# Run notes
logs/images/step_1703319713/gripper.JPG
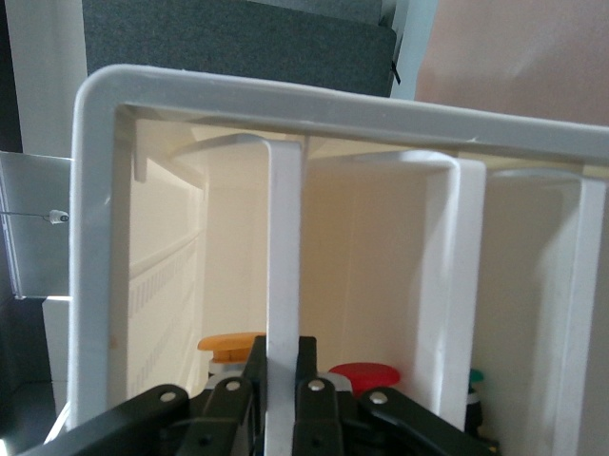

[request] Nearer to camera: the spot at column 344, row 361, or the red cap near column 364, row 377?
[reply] the red cap near column 364, row 377
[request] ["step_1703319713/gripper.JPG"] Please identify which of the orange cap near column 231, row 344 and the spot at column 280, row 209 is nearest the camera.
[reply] the spot at column 280, row 209
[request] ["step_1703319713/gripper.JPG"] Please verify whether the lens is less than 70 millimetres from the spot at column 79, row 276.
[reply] no
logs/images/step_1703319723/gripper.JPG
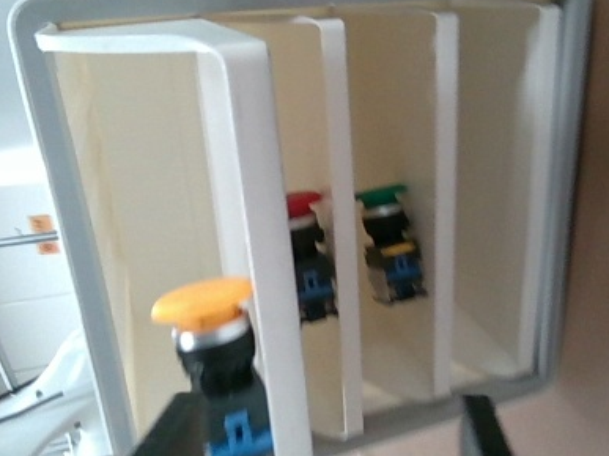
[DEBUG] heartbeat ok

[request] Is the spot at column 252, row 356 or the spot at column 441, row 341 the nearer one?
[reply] the spot at column 252, row 356
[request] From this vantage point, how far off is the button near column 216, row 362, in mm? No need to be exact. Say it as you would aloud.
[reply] two hundred sixty-six millimetres
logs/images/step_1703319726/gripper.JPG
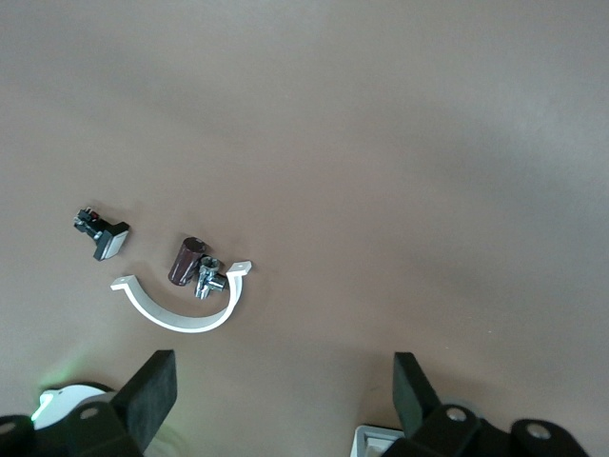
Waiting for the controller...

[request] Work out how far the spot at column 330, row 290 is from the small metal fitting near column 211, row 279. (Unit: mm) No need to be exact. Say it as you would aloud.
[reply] one hundred fifty-six millimetres
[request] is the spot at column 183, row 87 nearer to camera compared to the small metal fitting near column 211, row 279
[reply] yes
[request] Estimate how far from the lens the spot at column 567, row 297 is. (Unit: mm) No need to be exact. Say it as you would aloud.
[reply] four hundred forty-five millimetres
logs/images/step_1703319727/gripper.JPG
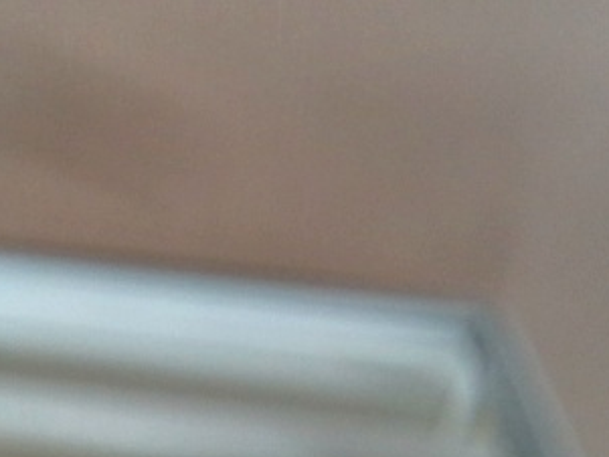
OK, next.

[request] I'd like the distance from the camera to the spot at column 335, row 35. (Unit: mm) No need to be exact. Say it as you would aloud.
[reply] two hundred ninety-four millimetres
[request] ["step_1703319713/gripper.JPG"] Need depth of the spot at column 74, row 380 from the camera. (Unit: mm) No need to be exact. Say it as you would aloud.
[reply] one hundred twenty-one millimetres
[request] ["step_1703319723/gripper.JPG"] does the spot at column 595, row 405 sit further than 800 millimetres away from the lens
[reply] no
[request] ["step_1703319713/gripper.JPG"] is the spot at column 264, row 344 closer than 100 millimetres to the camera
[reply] no
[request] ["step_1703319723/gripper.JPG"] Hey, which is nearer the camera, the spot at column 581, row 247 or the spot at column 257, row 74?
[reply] the spot at column 257, row 74
